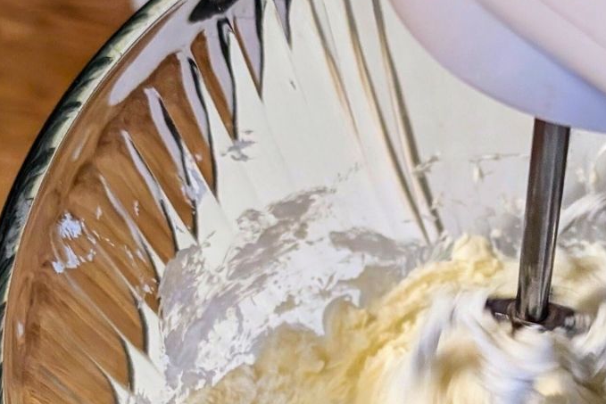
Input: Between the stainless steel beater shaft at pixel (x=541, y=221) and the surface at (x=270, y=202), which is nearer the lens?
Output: The stainless steel beater shaft at pixel (x=541, y=221)
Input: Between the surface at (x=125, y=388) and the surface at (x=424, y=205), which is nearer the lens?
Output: The surface at (x=125, y=388)
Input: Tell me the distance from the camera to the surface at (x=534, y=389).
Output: 37.4 cm
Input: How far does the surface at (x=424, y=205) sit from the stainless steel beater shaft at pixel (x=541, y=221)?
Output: 13.4 cm
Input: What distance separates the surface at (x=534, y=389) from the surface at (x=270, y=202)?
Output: 11.1 cm
